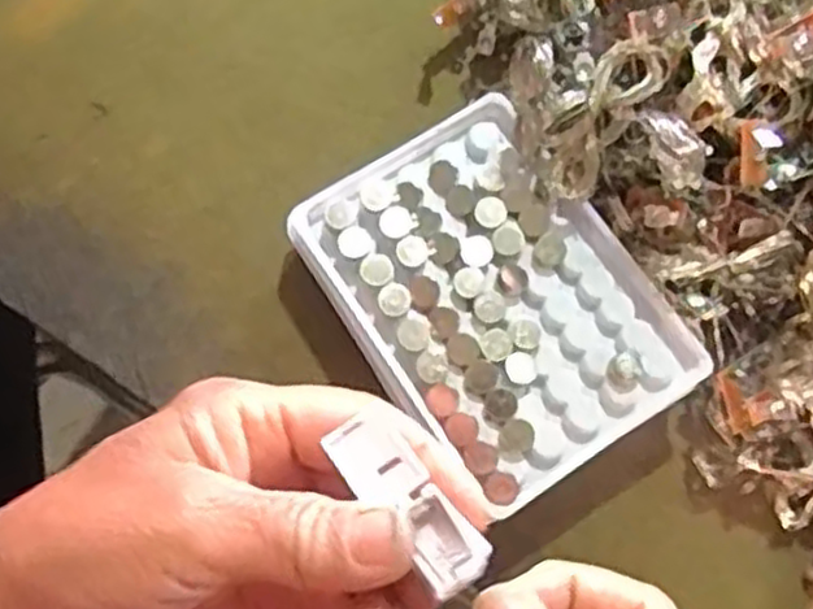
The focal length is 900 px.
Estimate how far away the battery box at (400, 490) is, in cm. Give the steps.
Endpoints: (348, 419), (471, 586)
Physical span ≈ 5.8 cm
Span in the image = √((471 − 348)² + (586 − 419)²) = 207 px
Distance from the camera = focal length × physical span ÷ span in the image = 900 × 5.8 ÷ 207 = 25.2 cm
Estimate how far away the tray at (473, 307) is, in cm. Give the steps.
Endpoints: (378, 161), (608, 447)
Physical span ≈ 13.5 cm
Span in the image = √((608 − 378)² + (447 − 161)²) = 367 px
Distance from the camera = focal length × physical span ÷ span in the image = 900 × 13.5 ÷ 367 = 33.1 cm
